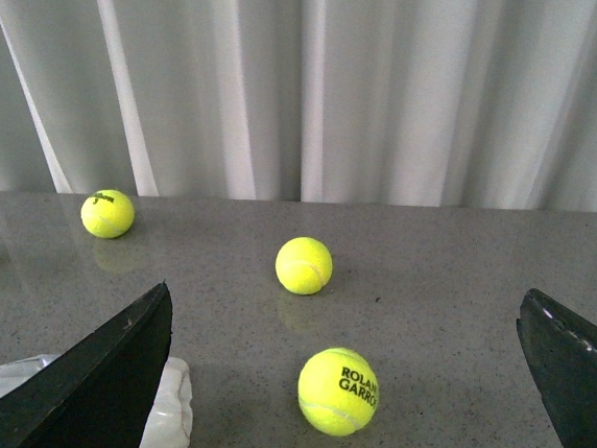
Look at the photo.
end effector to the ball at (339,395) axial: 133 millimeters
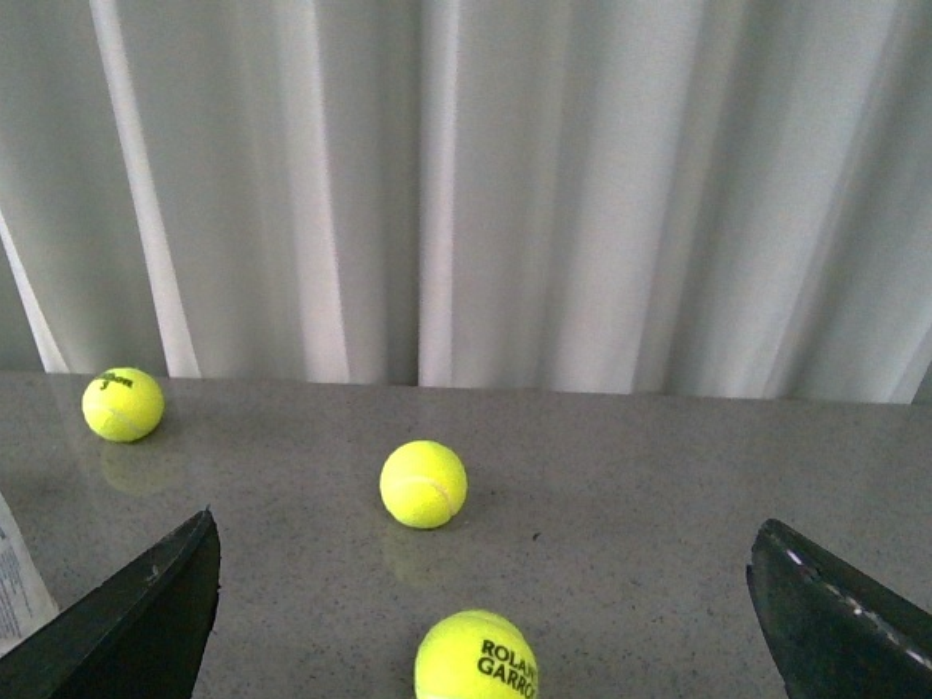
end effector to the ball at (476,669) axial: 138 millimeters
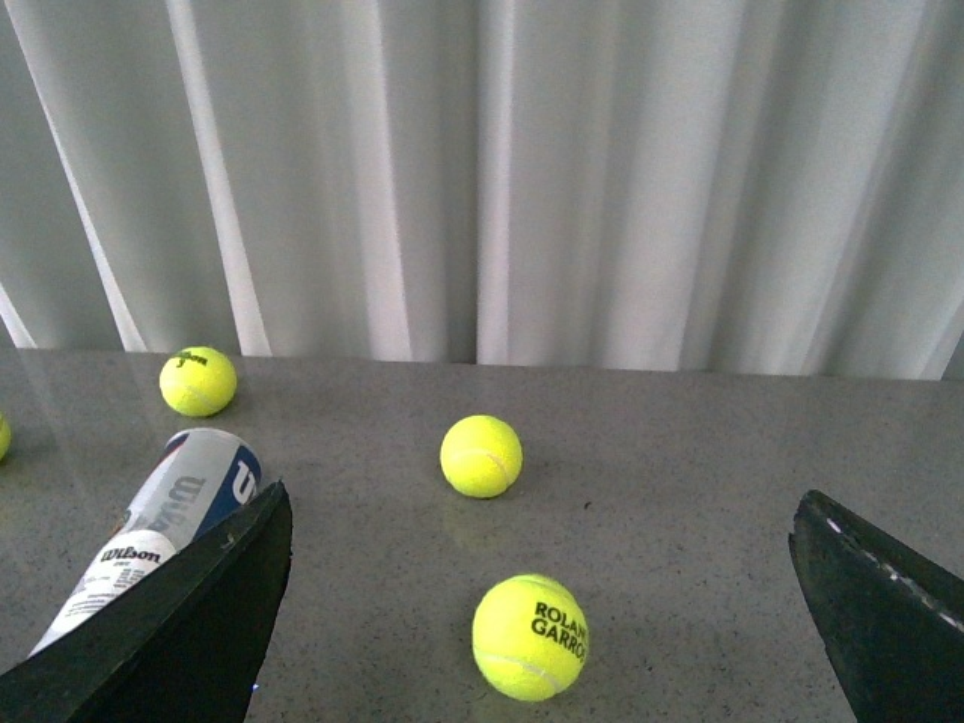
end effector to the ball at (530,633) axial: 139 millimeters
